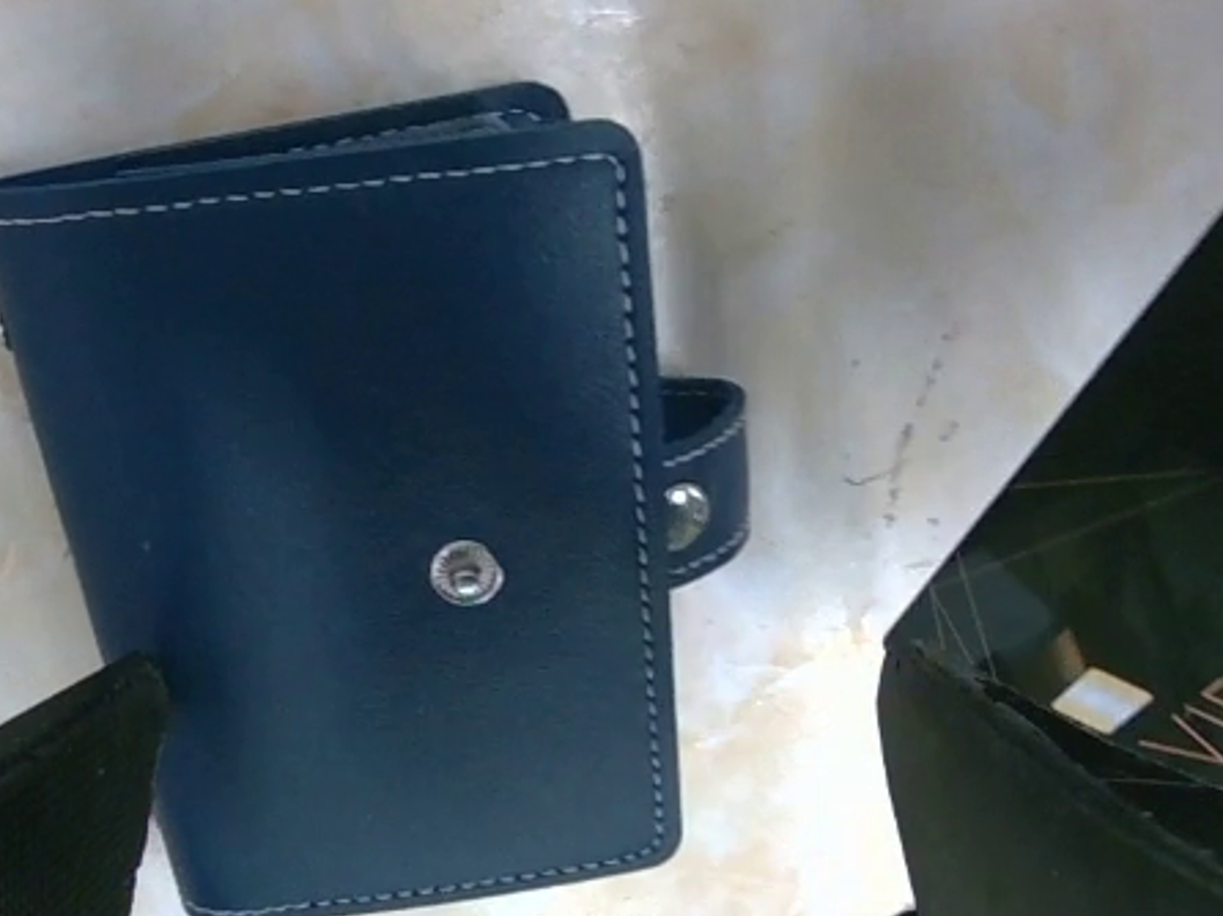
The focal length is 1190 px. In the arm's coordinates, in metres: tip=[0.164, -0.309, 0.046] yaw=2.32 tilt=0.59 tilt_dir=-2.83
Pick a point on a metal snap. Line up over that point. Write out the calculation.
Metal snap: at (464, 571)
Where the gripper would land: (519, 655)
Error right in the image ≈ -0.008 m
Error up in the image ≈ 0.012 m
Image right, in the arm's axes = (cos(yaw), sin(yaw)) = (cos(2.32), sin(2.32)) = (-0.681, 0.732)
Image up, in the arm's axes = (-sin(yaw), cos(yaw)) = (-0.732, -0.681)
Move = error right * image right + error up * image up = -0.008 * (-0.681, 0.732) + 0.012 * (-0.732, -0.681) = (-0.003, -0.014) m
New position = tip + move = (0.164, -0.309) + (-0.003, -0.014) = (0.161, -0.323) m
Length of the move = sqrt((-0.003)^2 + (-0.014)^2) = 0.014 m
Lined up before moving (within 0.02 m)? 0.014 < 0.02, so yes
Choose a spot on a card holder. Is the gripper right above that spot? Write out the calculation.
Card holder: at (401, 492)
Where the gripper would land: (519, 655)
Error right in the image ≈ -0.014 m
Error up in the image ≈ 0.023 m
Image right, in the arm's axes = (cos(yaw), sin(yaw)) = (cos(2.32), sin(2.32)) = (-0.681, 0.732)
Image up, in the arm's axes = (-sin(yaw), cos(yaw)) = (-0.732, -0.681)
Move = error right * image right + error up * image up = -0.014 * (-0.681, 0.732) + 0.023 * (-0.732, -0.681) = (-0.007, -0.026) m
New position = tip + move = (0.164, -0.309) + (-0.007, -0.026) = (0.157, -0.335) m
Length of the move = sqrt((-0.007)^2 + (-0.026)^2) = 0.027 m
Lined up (within 0.02 m)? 0.027 >= 0.02, so no
